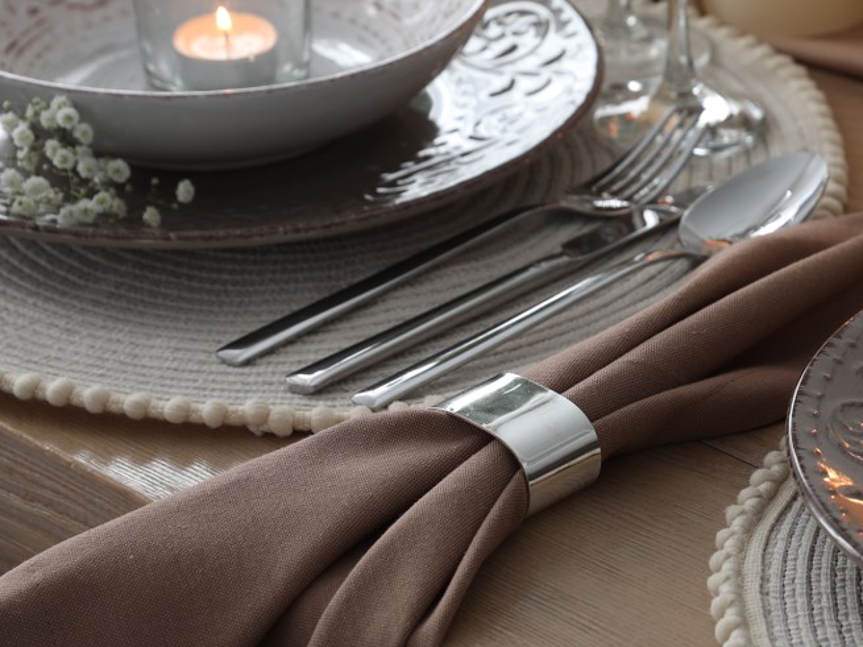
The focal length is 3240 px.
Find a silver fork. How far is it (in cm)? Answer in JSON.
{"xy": [586, 204], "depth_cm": 109.7}
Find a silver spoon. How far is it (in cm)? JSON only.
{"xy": [696, 244], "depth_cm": 107.2}
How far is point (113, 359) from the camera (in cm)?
100.8
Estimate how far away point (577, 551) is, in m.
0.935
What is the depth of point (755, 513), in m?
0.942
